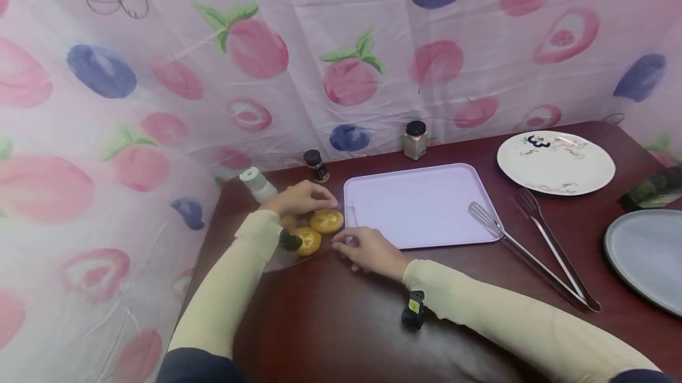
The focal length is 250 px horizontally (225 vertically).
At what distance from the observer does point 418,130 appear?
587mm

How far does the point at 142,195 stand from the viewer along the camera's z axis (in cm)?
49.4

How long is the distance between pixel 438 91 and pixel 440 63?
0.070m

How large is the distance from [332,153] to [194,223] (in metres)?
0.395

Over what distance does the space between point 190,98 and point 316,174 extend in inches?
12.94

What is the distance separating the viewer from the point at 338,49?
441 millimetres

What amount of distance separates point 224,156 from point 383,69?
1.526ft

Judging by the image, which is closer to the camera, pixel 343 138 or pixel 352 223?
pixel 352 223

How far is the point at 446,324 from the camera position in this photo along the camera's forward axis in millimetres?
414

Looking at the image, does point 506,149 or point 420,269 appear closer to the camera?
point 420,269

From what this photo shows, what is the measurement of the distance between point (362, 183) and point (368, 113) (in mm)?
180

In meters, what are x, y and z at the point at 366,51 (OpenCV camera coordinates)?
(0.054, -0.274, 0.448)

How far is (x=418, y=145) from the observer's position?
60.4cm

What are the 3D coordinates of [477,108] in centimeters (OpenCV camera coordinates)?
(31.4, -20.2, 56.3)

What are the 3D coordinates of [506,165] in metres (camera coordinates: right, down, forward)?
(0.375, -0.061, 0.556)

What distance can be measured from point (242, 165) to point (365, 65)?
0.437 metres

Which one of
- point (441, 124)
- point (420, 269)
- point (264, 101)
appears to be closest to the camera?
point (420, 269)

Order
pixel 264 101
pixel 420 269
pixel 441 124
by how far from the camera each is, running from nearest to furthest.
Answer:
pixel 420 269 → pixel 264 101 → pixel 441 124

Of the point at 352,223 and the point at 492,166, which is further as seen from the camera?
the point at 492,166

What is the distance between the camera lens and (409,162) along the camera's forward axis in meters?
0.731

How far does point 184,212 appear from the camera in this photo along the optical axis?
1.956 ft

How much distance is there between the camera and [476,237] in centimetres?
48.8

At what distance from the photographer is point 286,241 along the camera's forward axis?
0.452 metres
